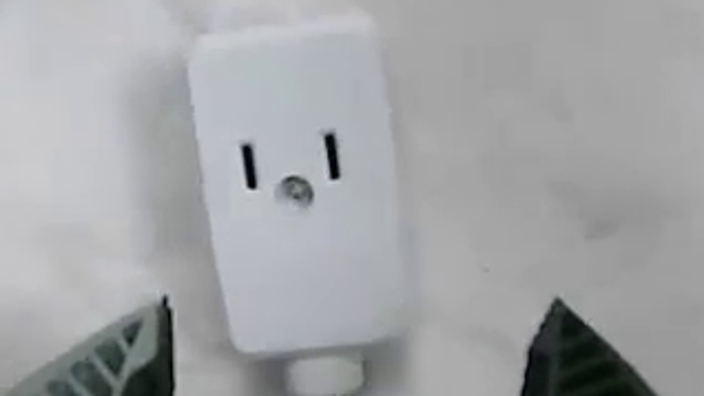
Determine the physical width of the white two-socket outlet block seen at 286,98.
2.8 centimeters
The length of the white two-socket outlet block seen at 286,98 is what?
4.9 centimeters
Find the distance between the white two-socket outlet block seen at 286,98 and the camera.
14.5 centimeters
